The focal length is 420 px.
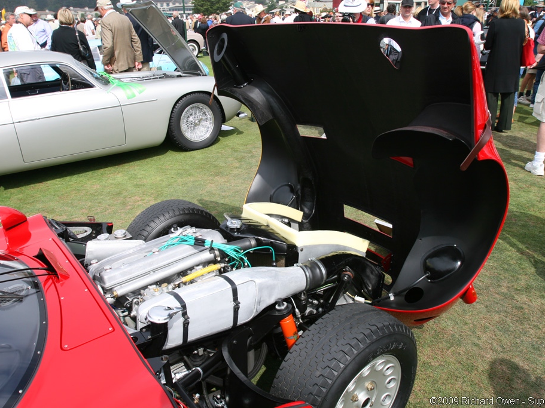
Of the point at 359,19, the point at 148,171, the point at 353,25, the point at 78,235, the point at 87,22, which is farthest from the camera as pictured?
the point at 87,22

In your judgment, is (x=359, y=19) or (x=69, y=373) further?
(x=359, y=19)

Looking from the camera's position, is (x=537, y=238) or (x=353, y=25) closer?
(x=353, y=25)

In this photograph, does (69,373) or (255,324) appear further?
(255,324)

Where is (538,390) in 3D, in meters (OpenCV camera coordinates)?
(1.55, 1.09, 2.40)

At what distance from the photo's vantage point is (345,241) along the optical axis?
105 inches

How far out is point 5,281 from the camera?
1.77 metres

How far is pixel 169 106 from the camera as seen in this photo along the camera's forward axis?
6139 mm

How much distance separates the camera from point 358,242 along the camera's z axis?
2721 millimetres

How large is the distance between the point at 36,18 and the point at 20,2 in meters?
69.8

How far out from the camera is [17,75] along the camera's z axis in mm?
5406

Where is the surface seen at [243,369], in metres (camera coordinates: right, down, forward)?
(-0.14, 0.80, 2.02)

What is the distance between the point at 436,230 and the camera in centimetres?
259

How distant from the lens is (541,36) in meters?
5.17

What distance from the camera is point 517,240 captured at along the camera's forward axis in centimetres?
396

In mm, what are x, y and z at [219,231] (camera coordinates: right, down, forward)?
(-338, 177, 2691)

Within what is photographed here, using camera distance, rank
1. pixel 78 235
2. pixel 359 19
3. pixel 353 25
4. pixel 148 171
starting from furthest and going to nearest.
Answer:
pixel 359 19, pixel 148 171, pixel 78 235, pixel 353 25

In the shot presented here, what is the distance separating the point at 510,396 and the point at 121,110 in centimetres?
531

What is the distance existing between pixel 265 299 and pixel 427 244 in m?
1.18

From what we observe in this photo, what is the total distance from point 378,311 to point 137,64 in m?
7.53

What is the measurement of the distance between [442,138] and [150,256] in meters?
1.56

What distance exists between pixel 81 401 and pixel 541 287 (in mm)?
3372

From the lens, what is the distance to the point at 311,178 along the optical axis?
10.6 feet
